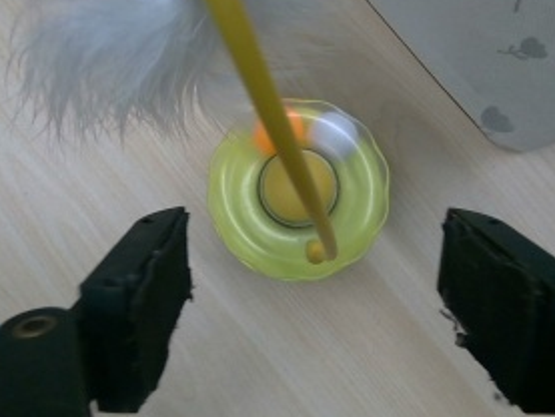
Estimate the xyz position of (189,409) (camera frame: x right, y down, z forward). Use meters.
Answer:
(-0.050, 0.113, 0.244)

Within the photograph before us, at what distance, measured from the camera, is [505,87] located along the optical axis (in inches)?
8.17

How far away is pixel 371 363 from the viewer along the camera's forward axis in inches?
9.69

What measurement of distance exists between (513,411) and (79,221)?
0.271m

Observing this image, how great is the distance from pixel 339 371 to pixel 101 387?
0.196 m

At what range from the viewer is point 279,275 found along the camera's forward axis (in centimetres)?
20.8

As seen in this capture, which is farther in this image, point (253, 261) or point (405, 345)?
point (405, 345)

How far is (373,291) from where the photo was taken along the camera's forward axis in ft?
0.816

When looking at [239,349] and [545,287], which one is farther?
[239,349]

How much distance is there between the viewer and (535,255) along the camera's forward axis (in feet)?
0.249

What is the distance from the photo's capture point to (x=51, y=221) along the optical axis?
251 mm

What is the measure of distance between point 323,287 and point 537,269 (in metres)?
0.182

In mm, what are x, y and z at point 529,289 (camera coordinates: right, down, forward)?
(40, 13, 69)

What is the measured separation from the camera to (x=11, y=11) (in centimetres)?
25.9

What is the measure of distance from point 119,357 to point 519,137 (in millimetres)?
230

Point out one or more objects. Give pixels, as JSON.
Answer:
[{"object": "feather", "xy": [103, 51]}, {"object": "yellow toy", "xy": [299, 203]}]

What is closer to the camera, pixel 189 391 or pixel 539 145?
pixel 539 145

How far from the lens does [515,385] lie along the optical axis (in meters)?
0.072
